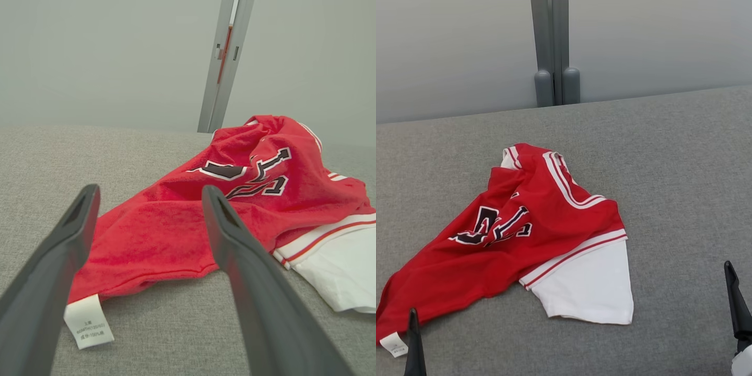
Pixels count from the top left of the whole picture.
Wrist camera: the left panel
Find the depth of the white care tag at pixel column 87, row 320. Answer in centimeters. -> 16.2cm
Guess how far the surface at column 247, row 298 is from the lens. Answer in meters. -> 0.072m
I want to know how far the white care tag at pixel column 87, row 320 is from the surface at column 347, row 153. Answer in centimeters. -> 51.6cm
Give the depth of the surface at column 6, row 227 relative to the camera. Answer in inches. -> 8.9in
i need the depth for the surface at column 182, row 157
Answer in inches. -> 15.2in
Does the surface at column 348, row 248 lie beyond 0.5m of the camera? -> no
